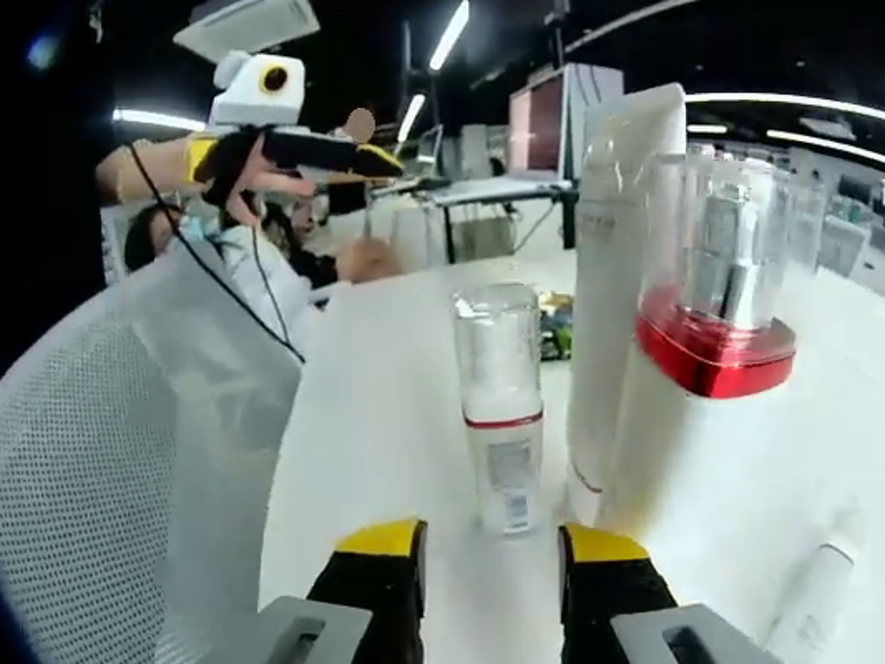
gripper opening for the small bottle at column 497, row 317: 3 cm
